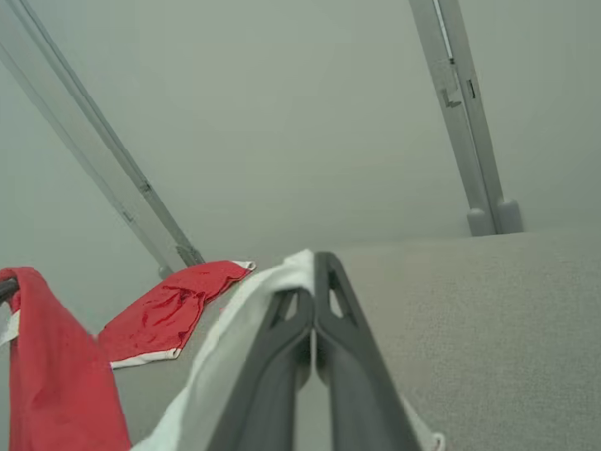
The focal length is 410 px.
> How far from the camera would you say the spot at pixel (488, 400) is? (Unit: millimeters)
about 338 mm
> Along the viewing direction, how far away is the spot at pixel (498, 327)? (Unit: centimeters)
about 38.7 cm
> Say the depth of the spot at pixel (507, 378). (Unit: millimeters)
about 344 mm
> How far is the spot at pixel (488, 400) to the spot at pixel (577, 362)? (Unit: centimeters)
about 7.8 cm
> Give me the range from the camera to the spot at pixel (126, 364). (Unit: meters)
about 0.658 m
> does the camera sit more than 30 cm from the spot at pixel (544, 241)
yes
